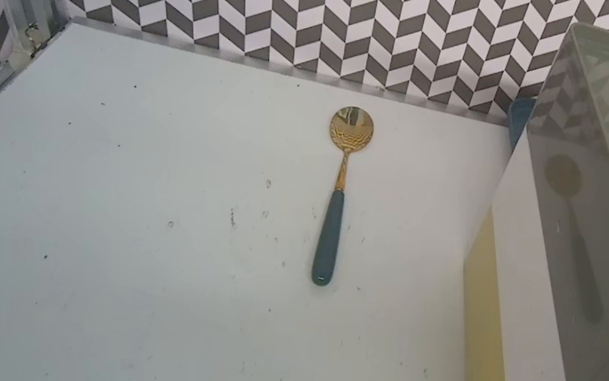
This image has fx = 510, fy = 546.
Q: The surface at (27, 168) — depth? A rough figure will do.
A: 18 in.
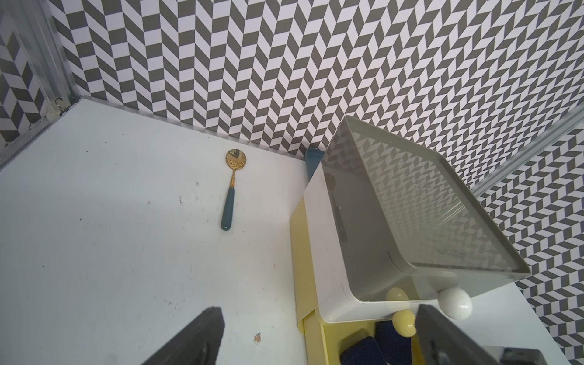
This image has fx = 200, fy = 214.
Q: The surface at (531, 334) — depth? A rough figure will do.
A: 20 in.
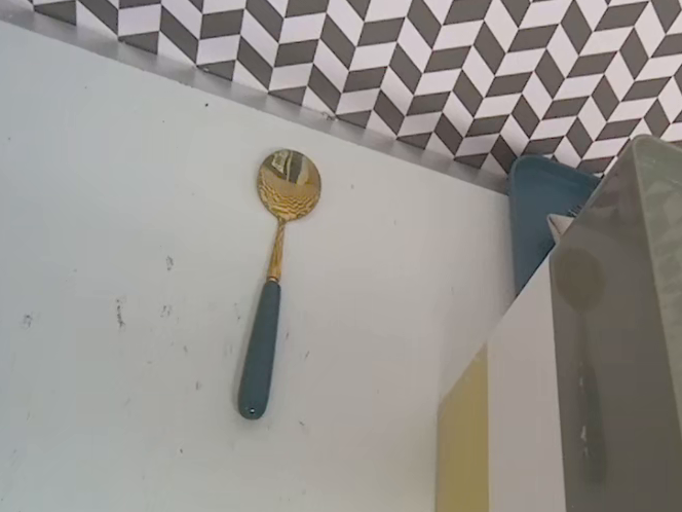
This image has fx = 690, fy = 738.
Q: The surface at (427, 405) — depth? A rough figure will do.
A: 17 in.
